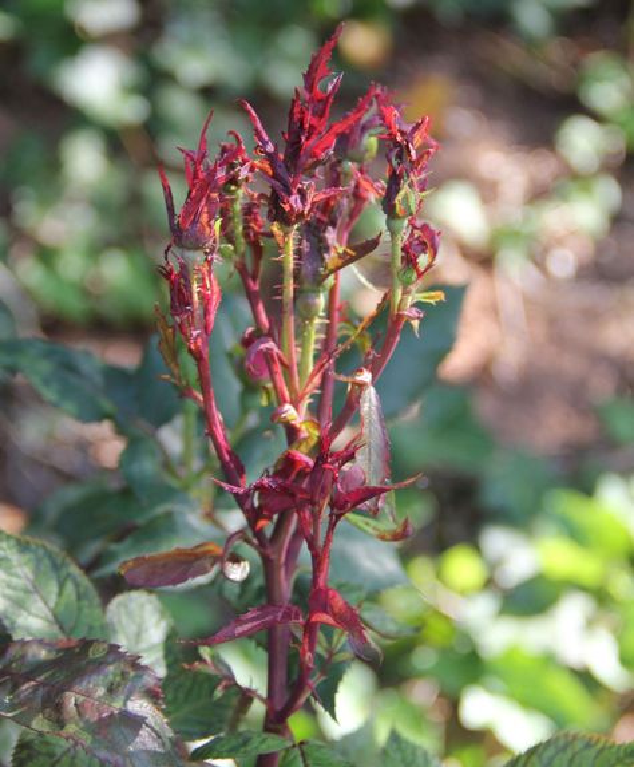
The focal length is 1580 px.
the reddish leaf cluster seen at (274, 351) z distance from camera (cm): 40.4
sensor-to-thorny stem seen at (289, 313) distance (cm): 40.4
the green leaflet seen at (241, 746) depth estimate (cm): 40.2
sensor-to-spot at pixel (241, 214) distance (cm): 40.2
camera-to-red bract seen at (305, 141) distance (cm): 38.1
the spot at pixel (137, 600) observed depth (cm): 47.8
